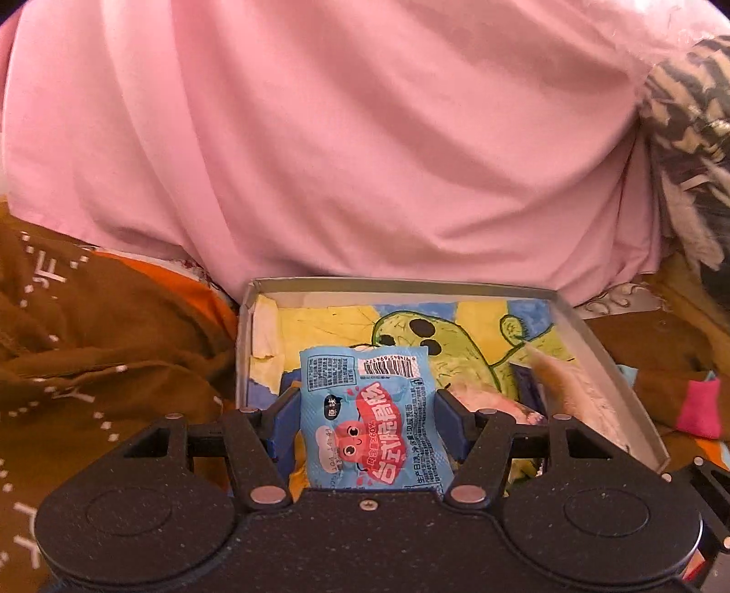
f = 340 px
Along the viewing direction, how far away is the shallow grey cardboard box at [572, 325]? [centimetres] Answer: about 35 cm
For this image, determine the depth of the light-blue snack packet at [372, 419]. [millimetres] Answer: about 136 mm
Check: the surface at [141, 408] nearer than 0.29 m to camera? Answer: yes
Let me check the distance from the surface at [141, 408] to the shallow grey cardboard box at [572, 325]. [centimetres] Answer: about 41 cm
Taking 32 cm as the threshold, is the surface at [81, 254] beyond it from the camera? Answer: no
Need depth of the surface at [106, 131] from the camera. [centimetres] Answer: about 18 cm
